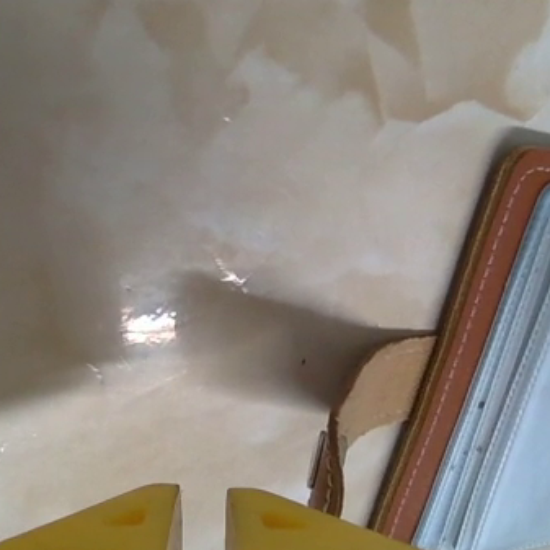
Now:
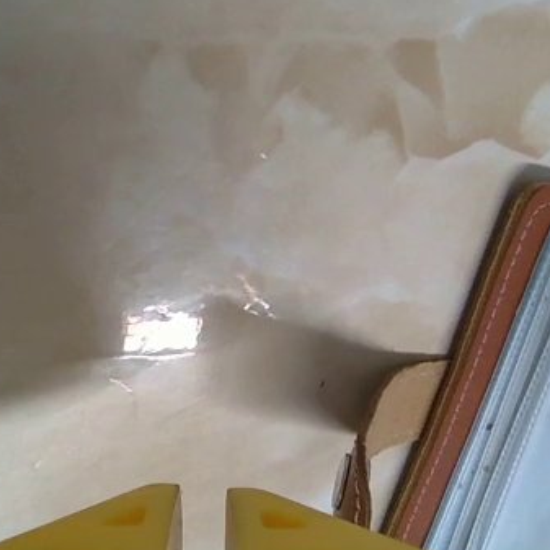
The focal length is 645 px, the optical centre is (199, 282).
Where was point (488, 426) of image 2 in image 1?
[480, 404]
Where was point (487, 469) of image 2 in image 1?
[480, 449]
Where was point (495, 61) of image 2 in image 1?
[474, 16]
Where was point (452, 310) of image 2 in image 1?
[439, 283]
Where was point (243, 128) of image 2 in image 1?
[205, 89]
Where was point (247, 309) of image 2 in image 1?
[219, 283]
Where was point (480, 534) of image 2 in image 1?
[475, 516]
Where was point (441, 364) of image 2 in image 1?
[429, 340]
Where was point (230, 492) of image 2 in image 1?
on the gripper
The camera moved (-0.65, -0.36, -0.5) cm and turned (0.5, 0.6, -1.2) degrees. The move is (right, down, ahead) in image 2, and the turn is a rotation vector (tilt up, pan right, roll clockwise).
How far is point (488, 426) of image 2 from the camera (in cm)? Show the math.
In image 1: (480, 404)
Lens distortion: small
With the camera's turn undone = (480, 404) rotated by (-0.5, -0.6, 1.2) degrees = (470, 415)
Parallax in x = 470 - 488 = -18 px
Pixels from centre = 470 - 199 = 271 px
Depth = (focal length · move right - pixels from centre · move ahead) / parallax = (645 · (-0.65) - 271 · (-0.5)) / (-18) = (-419.25 - (-135.5)) / (-18) = -283.75 / (-18) = 15.8 cm
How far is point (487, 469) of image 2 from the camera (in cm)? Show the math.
In image 1: (480, 449)
Lens distortion: small
With the camera's turn undone = (480, 449) rotated by (-0.5, -0.6, 1.2) degrees = (469, 460)
Parallax in x = 469 - 487 = -18 px
Pixels from centre = 469 - 199 = 270 px
Depth = (focal length · move right - pixels from centre · move ahead) / parallax = (645 · (-0.65) - 270 · (-0.5)) / (-18) = (-419.25 - (-135)) / (-18) = -284.25 / (-18) = 15.8 cm
